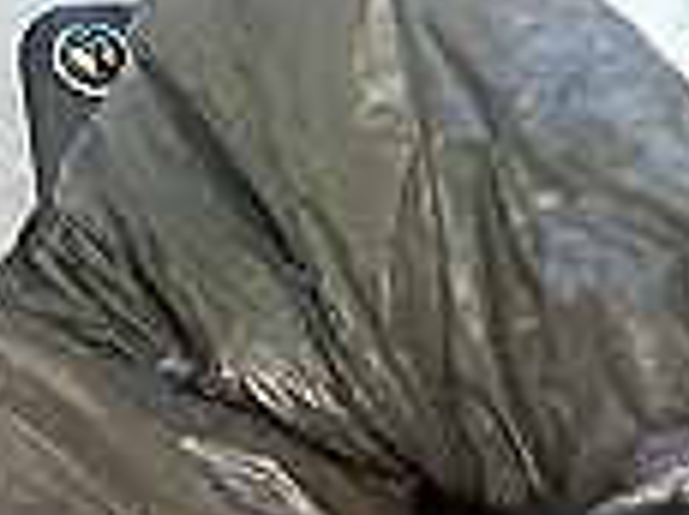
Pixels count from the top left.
**How far off is the spot at (x=488, y=410) from whoever took this picture? Give it in inches.**
Approximately 4.8 inches.

**How far off is the black trash bag at (x=362, y=236) from whoever took this picture? Give it in inches.**
Approximately 5.2 inches.

**How far off is the spot at (x=458, y=332) from whoever took this picture? Give it in inches.**
Approximately 4.9 inches.

**How far off is the spot at (x=104, y=50) from whoever took this picture? Give it in inches.**
Approximately 18.7 inches.

**How far off is the spot at (x=428, y=152) from whoever took this picture? Give it in inches.**
Approximately 5.0 inches.

